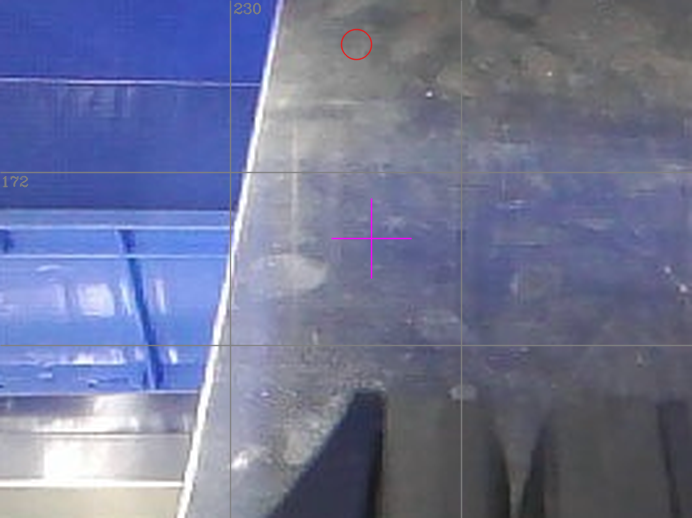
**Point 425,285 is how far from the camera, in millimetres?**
375mm

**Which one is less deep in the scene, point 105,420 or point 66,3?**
point 105,420

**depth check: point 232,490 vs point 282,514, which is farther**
point 232,490

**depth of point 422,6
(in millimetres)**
467mm

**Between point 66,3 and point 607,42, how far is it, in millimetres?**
684mm

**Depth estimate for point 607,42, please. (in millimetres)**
451mm

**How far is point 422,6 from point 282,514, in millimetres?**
386mm

